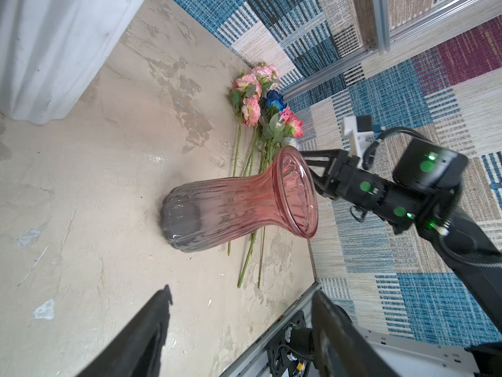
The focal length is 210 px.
[request] With respect to the white vase, does a rightward slide of the gripper in the camera image move it toward it or away from it?
[reply] Away from it.
[request] With pixel x increasing to the right, is the white vase's x-coordinate minus the image centre's x positive or negative?
[reply] Negative.
